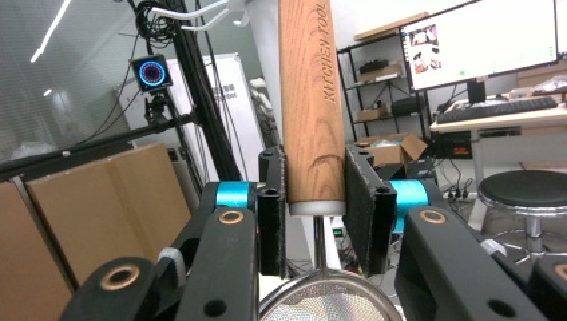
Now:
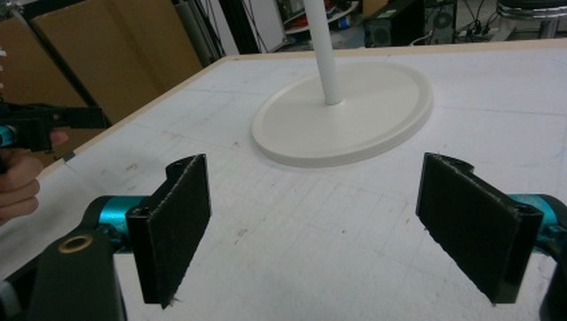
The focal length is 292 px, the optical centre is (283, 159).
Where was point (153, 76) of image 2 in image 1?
[139, 233]
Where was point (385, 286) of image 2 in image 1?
out of view
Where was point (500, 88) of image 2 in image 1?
out of view
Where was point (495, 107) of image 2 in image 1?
out of view
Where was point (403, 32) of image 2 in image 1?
hidden
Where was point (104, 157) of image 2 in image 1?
out of view
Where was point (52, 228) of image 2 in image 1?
out of view
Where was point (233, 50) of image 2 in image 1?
hidden
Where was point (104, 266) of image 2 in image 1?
on the gripper
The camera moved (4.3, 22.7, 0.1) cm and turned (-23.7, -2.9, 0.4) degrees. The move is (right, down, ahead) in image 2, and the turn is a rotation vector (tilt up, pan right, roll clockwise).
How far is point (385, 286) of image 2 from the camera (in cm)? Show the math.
In image 1: out of view, so can't triangulate
Depth by eye: about 17.0 cm
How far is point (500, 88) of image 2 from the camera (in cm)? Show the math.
In image 1: out of view, so can't triangulate
Depth by eye: about 28.3 cm
